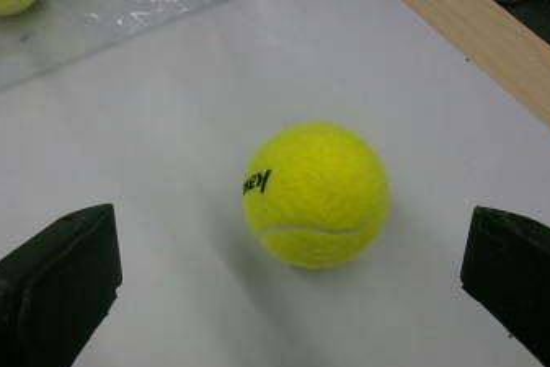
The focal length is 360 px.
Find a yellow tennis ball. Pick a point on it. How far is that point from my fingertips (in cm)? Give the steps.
Where the fingertips would meet: pixel (288, 216), depth ≈ 11.2 cm
Yellow tennis ball: pixel (315, 196), depth ≈ 12.9 cm
Forward = object depth - fingertip depth = 12.9 - 11.2 = 1.7 cm
Right of the fingertips ≈ 1.1 cm
Down from the fingertips ≈ -0.6 cm
Total distance = √(forward² + right² + down²) = √(1.7² + 1.1² + (-0.6)²) = 2.1 cm
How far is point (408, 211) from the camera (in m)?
0.20
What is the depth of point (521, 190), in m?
0.20
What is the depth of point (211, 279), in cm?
17.7
